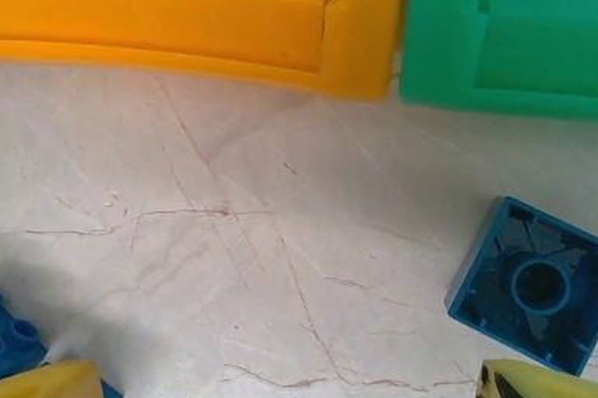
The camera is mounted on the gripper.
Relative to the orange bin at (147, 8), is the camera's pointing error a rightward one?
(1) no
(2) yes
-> (2) yes
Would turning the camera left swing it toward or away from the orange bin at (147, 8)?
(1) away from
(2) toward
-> (2) toward
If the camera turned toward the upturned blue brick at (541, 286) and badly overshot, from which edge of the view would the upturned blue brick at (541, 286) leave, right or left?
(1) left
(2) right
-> (1) left
